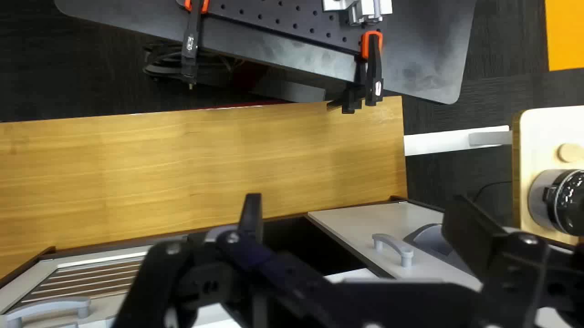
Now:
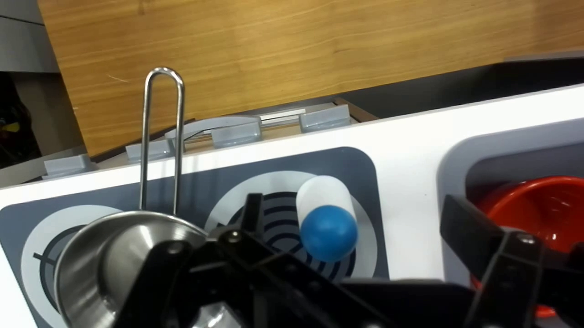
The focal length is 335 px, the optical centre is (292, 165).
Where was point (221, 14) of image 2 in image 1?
[93, 160]
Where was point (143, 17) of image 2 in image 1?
[14, 157]
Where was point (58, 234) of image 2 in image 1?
out of view
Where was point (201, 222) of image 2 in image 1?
out of view
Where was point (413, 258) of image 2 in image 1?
out of view
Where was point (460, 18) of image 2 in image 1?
[284, 177]
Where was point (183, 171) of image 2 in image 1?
out of view
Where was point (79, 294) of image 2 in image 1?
out of view
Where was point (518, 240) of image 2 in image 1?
on the gripper
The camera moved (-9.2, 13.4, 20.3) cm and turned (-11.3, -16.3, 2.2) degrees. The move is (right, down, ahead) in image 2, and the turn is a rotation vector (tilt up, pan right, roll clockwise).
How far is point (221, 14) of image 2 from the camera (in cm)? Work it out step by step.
In image 1: (93, 160)
Lens distortion: small
With the camera's turn undone = (93, 160) rotated by (11.3, 16.3, -2.2) degrees = (202, 102)
Parallax in y = 102 − 14 = 88 px
Pixels from centre = 102 − 165 = -63 px
Depth = (focal length × move down − pixels from centre × move ahead) ÷ parallax = (335 × 13.4 − (-63) × 20.3) ÷ 88 = (4489 − (-1278.9)) ÷ 88 = 5767.9 ÷ 88 = 65.5 cm
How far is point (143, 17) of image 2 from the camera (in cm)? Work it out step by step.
In image 1: (14, 157)
Lens distortion: small
With the camera's turn undone = (14, 157) rotated by (11.3, 16.3, -2.2) degrees = (142, 104)
Parallax in y = 104 − 17 = 87 px
Pixels from centre = 104 − 165 = -61 px
Depth = (focal length × move down − pixels from centre × move ahead) ÷ parallax = (335 × 13.4 − (-61) × 20.3) ÷ 87 = (4489 − (-1238.3)) ÷ 87 = 5727.3 ÷ 87 = 65.8 cm
